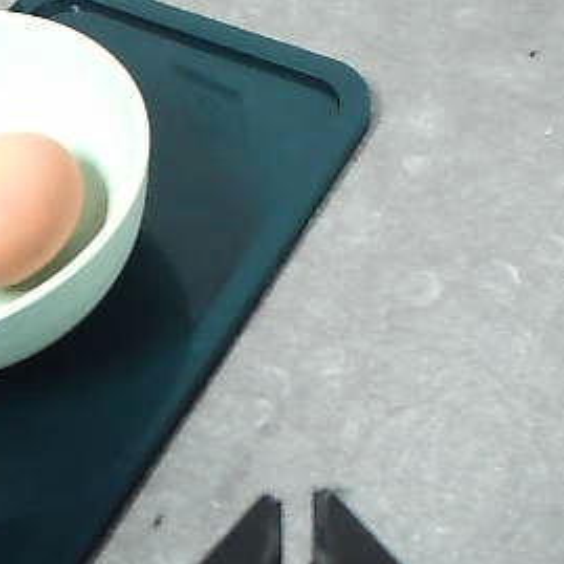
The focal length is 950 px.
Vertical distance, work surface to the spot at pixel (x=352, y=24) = 0 mm.
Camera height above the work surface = 268 mm.
